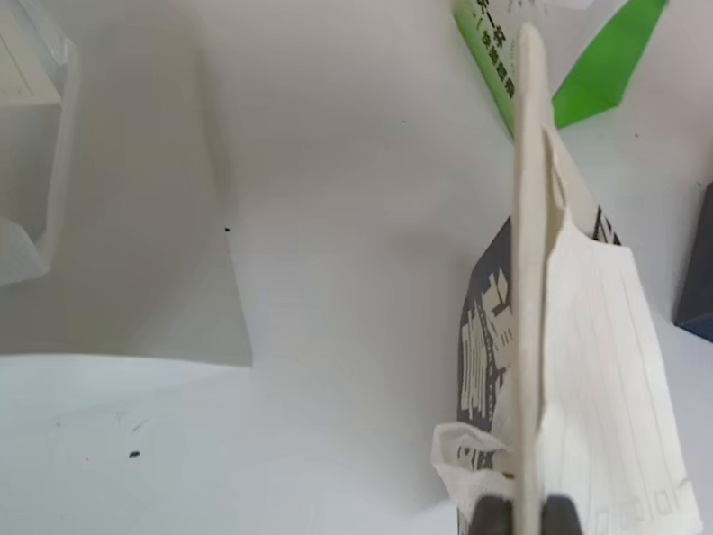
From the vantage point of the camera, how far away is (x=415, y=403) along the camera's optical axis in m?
0.387

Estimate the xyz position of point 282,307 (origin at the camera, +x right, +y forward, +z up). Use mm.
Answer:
(-40, 404, -21)

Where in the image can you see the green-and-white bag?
(618, 59)

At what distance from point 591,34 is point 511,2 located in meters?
0.080

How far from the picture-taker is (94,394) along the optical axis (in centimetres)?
37.8

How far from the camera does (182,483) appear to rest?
378 millimetres

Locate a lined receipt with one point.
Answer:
[609, 377]

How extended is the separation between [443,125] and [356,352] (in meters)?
0.164

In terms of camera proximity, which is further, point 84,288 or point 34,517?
point 34,517

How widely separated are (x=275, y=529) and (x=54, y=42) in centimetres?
25.1

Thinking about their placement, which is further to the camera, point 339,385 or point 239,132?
point 239,132

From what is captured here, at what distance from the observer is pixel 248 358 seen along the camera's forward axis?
1.277ft

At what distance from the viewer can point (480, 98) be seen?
448mm

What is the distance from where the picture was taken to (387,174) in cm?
42.9

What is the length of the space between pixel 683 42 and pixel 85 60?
1.465 feet

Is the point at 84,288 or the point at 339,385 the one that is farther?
the point at 339,385

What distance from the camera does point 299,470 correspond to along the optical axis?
37.7 centimetres

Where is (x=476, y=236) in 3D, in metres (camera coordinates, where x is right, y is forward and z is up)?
(0.085, 0.417, 0.020)

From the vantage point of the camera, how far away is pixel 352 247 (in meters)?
0.414
